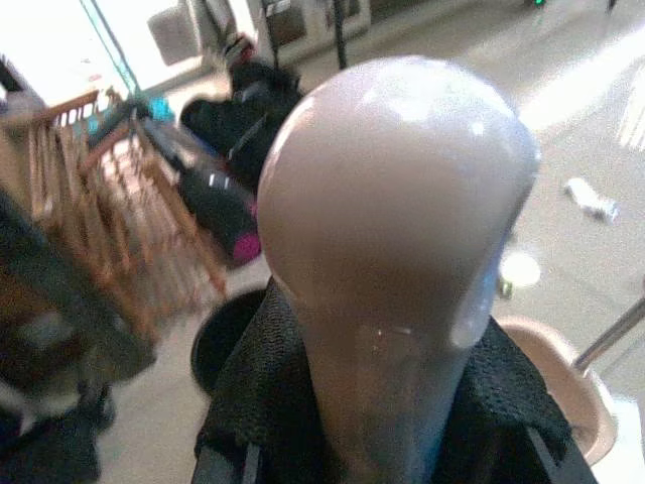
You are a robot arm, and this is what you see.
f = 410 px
Pixel [199, 108] — depth? Report lengths in mm.
about 1089 millimetres

Estimate the distance between the camera and pixel [163, 373]. Report lengths in mm.
about 935 millimetres

Range to pixel [87, 127]? Report lengths in mm.
about 1005 millimetres

Quick one: depth of pixel [93, 277]? Report lengths in mm.
about 818 millimetres

